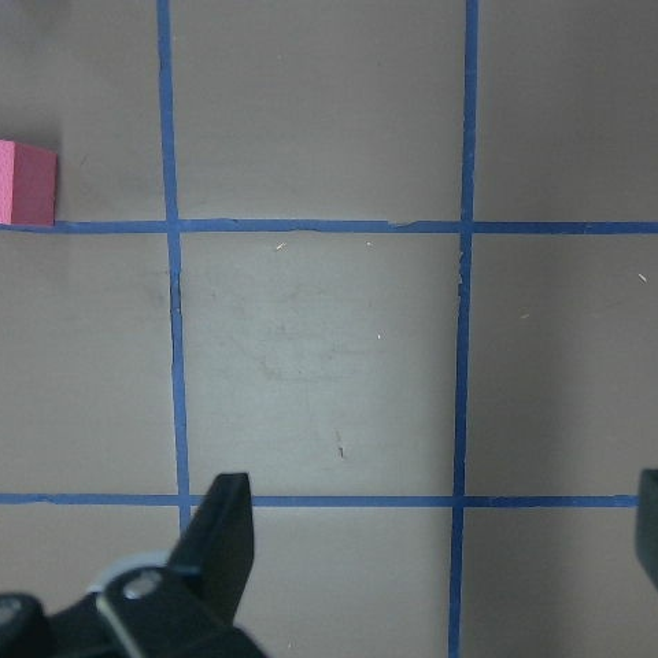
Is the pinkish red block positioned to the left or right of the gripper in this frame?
Left
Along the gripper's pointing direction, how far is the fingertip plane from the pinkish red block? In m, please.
0.315 meters
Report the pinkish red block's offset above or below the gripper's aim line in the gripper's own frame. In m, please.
0.079 meters up
